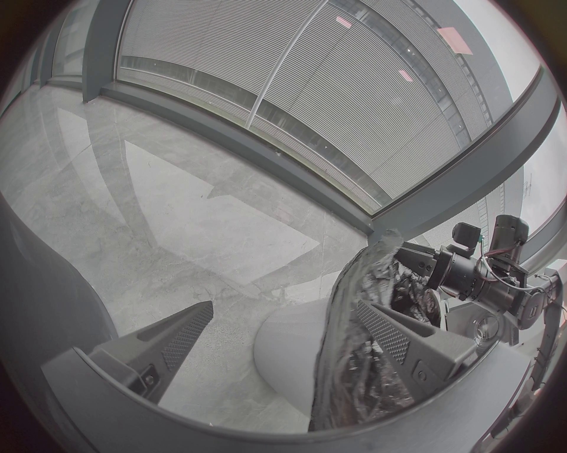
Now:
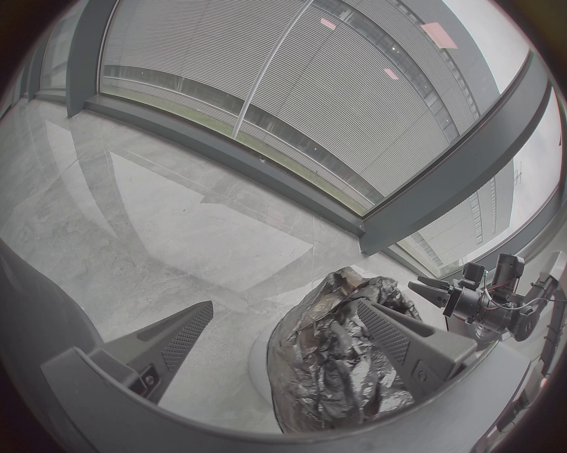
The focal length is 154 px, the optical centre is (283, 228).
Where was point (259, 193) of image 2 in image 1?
[274, 185]
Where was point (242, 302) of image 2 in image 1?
[254, 288]
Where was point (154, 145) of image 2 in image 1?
[172, 133]
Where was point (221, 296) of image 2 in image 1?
[234, 281]
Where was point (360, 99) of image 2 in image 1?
[376, 100]
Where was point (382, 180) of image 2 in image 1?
[392, 182]
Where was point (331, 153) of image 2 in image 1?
[346, 150]
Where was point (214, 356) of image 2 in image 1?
[225, 339]
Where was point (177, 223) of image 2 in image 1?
[194, 208]
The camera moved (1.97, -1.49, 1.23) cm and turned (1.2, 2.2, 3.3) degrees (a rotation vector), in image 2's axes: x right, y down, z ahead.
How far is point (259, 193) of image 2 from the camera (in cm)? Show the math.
Match in image 1: (274, 185)
Lens distortion: small
Without the rotation = (274, 185) rotated by (-1.2, -2.2, -3.3) degrees = (266, 189)
Shift in x = 266 - 259 = 7 px, too small to triangulate
Depth by eye ≈ 47.2 cm
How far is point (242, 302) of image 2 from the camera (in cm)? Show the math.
Match in image 1: (254, 288)
Lens distortion: too large to triangulate
Depth by eye ≈ 29.1 cm
